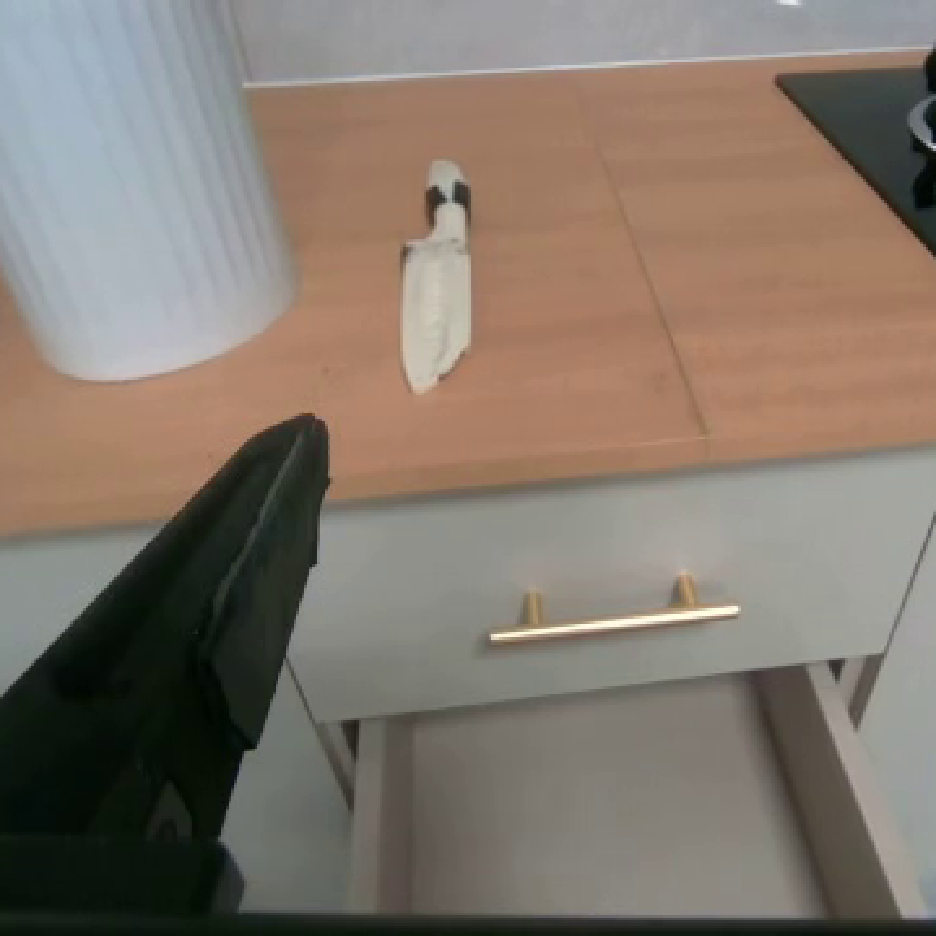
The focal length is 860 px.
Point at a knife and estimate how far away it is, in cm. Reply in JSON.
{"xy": [438, 274], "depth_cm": 44.4}
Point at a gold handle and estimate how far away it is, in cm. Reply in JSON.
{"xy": [609, 617], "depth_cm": 44.4}
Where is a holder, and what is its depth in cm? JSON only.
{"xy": [89, 183], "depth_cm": 34.5}
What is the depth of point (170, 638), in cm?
8.5
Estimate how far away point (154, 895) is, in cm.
6.1
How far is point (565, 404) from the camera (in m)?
0.377
